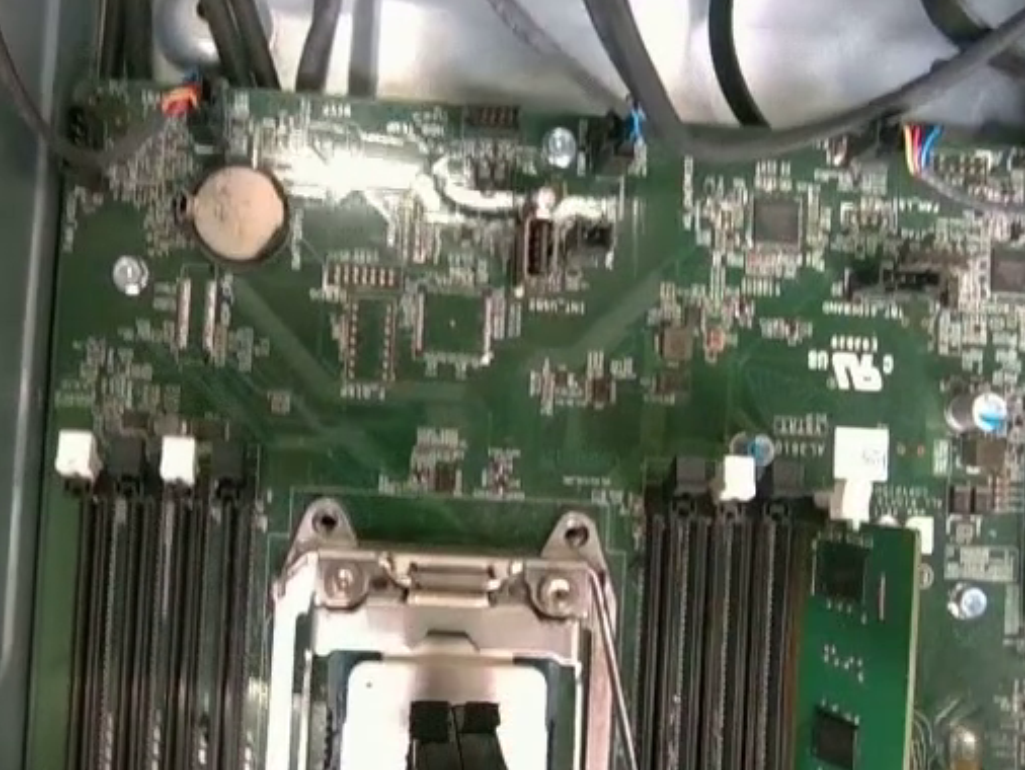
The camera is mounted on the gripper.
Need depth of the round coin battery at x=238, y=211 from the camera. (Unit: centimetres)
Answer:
17.3 cm or so.
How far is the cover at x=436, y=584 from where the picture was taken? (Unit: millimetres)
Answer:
I'd estimate 173 mm.
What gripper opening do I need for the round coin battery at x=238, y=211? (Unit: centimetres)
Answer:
Something like 2.2 cm.
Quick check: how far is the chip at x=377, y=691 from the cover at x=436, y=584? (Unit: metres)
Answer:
My estimate is 0.025 m.
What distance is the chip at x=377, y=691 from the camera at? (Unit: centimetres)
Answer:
About 16.8 cm from the camera.
